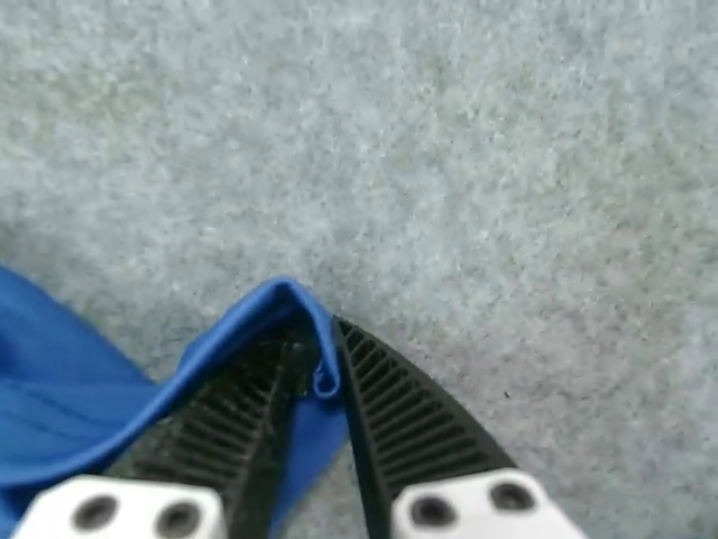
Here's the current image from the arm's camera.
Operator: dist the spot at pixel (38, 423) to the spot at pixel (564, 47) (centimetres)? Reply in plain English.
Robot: Looks like 14.7 centimeters.
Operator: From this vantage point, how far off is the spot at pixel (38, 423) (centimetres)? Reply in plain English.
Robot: The depth is 10.7 centimeters.
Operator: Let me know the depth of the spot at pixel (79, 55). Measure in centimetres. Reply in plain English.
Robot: I'd say 11.0 centimeters.
